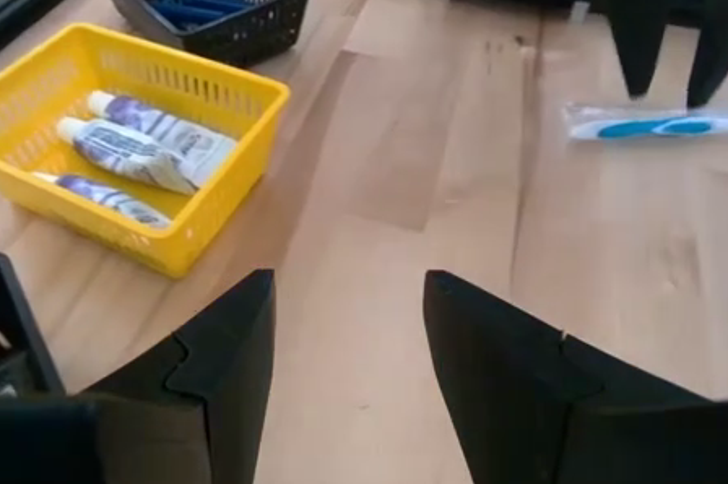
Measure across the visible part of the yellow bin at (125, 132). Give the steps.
Real span ≈ 15.0 cm
Endpoints: (1, 73), (248, 190)
Span in pixels = √((248 - 1)² + (190 - 73)²) = 273 px
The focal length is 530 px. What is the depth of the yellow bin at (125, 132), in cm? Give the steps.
Depth = focal length · real span / span in pixels = 530 · 15.0 / 273 = 29.1 cm
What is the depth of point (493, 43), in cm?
39.6
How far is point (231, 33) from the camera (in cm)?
34.0
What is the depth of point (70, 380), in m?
0.232
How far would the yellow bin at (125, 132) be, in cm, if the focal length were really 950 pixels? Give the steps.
Depth = focal length · real span / span in pixels = 950 · 15.0 / 273 = 52.2 cm
